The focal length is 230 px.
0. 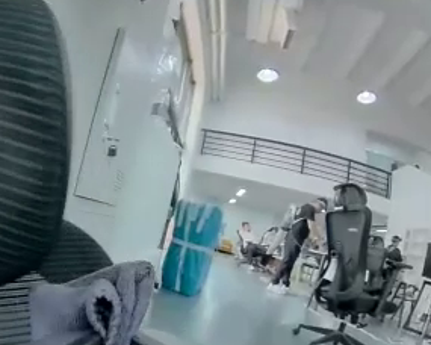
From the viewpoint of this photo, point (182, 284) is 2.15 m away.
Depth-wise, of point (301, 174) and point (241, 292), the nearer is point (241, 292).
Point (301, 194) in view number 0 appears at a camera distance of 7.20 m.
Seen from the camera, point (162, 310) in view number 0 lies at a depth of 1.61 m.
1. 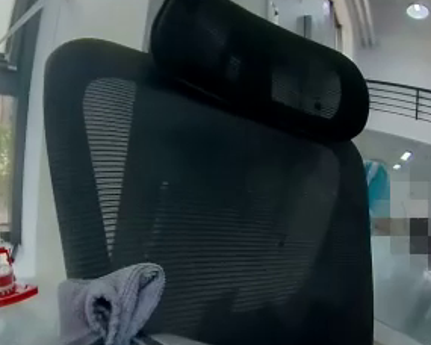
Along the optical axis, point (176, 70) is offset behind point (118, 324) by 0.16 m.
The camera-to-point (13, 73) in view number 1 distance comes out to 0.61 m.
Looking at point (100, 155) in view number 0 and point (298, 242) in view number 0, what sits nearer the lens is point (100, 155) in view number 0.
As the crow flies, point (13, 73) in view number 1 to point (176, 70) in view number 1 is 0.81 m.
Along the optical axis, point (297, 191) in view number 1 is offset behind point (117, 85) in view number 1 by 0.15 m.
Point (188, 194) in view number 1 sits 0.25 m from the camera.
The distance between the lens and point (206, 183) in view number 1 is 0.27 m.
